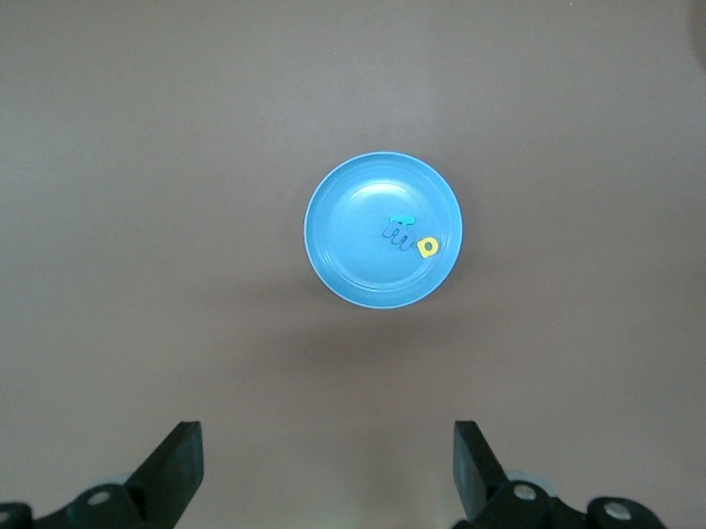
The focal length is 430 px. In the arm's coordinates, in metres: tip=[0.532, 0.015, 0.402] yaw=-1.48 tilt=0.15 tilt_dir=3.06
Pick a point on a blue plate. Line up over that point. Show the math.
Blue plate: at (357, 237)
Going straight down, the gripper lands at: (355, 246)
Offset right in the image ≈ 0.003 m
Offset up in the image ≈ 0.011 m
Image right, in the arm's axes = (cos(yaw), sin(yaw)) = (cos(-1.48), sin(-1.48)) = (0.091, -0.996)
Image up, in the arm's axes = (-sin(yaw), cos(yaw)) = (0.996, 0.091)
Move = offset right · image right + offset up · image up = 0.003 · (0.091, -0.996) + 0.011 · (0.996, 0.091) = (0.011, -0.002) m
New position = tip + move = (0.532, 0.015) + (0.011, -0.002) = (0.543, 0.013) m
Length of the move = √(0.011² + (-0.002)²) = 0.011 m
Lined up to begin with (within 0.02 m)? 0.011 < 0.02, so yes
